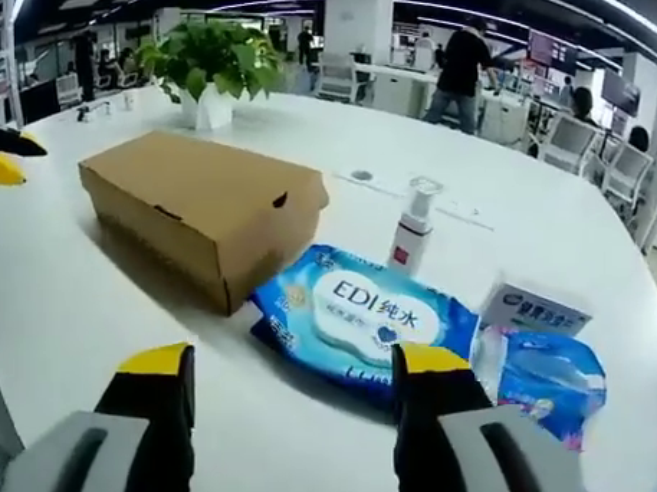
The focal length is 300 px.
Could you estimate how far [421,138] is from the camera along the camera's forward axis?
2.552 ft

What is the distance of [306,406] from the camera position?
20.6 cm

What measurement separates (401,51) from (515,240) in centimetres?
563.6

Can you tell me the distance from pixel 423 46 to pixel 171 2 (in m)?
5.261

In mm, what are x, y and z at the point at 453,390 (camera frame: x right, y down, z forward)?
(38, 43, 77)

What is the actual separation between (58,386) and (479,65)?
2.945 m

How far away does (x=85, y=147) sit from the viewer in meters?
0.589

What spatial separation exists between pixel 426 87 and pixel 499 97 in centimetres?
85.7

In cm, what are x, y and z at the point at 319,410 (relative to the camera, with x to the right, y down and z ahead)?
(-0.3, 12.4, 20.4)

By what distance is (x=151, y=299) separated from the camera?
0.262 meters

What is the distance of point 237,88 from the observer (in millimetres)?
631

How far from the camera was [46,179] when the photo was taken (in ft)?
1.423

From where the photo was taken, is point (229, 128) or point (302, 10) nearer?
point (229, 128)

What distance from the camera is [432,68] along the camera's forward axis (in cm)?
446.1

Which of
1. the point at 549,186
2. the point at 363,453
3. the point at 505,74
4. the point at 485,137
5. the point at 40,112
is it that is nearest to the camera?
the point at 363,453

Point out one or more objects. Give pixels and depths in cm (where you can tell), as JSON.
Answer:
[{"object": "small white carton", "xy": [531, 308], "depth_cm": 23.6}, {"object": "blue wipes pack", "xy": [363, 325], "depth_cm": 22.8}, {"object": "potted green plant", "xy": [207, 66], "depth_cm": 56.3}, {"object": "blue packet", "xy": [549, 379]}, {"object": "brown cardboard shoe box", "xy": [201, 202], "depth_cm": 24.5}, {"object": "white pump bottle", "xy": [414, 229], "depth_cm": 25.8}]

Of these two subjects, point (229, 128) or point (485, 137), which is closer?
point (229, 128)

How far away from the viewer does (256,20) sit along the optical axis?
16.326 ft
